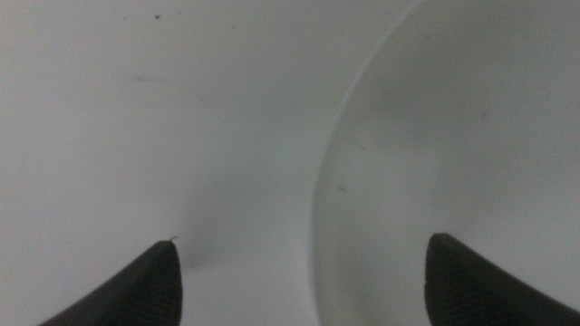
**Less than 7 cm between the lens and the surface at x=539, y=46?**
No.

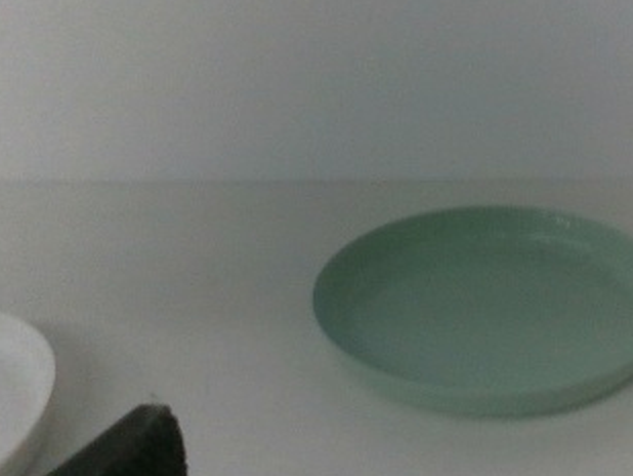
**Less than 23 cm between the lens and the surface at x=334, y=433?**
No.

